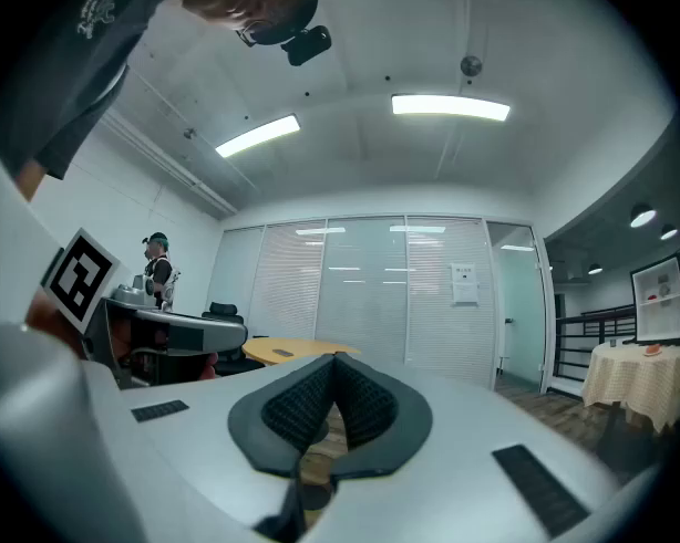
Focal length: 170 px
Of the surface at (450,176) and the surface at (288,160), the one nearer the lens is the surface at (450,176).
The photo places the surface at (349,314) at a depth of 6.2ft.
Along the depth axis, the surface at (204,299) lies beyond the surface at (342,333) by 2.0ft.
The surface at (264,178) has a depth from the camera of 9.5ft.
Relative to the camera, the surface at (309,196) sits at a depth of 8.5ft.
